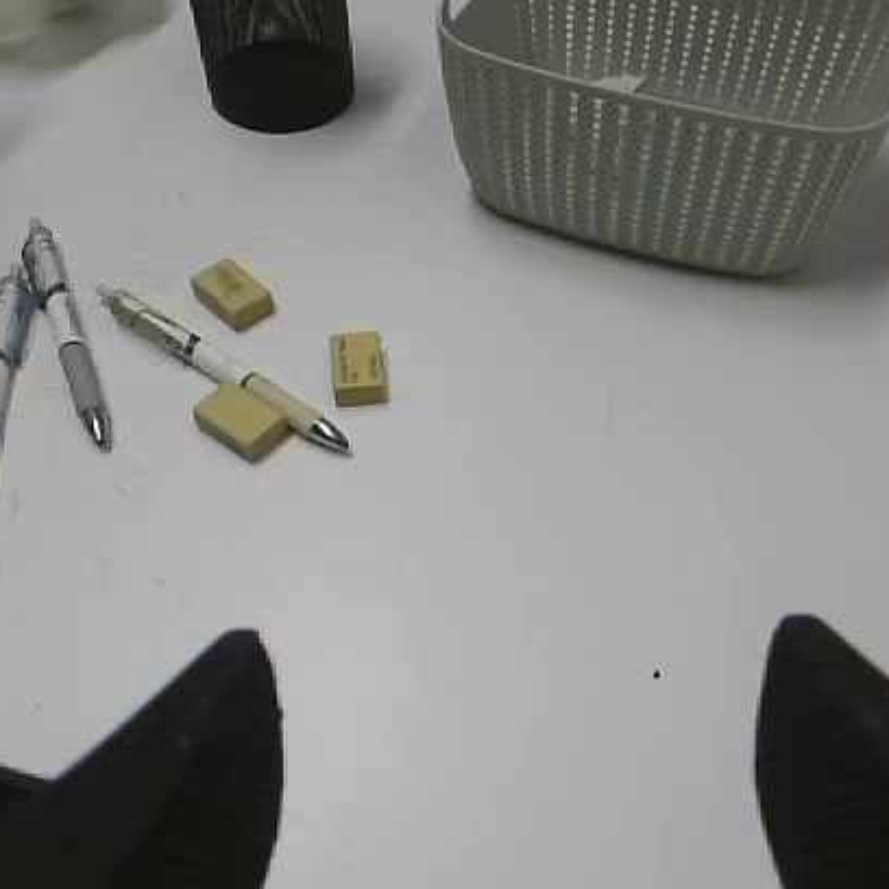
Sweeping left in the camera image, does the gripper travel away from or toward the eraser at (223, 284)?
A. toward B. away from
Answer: A. toward
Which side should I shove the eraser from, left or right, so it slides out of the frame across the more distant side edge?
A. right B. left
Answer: B. left
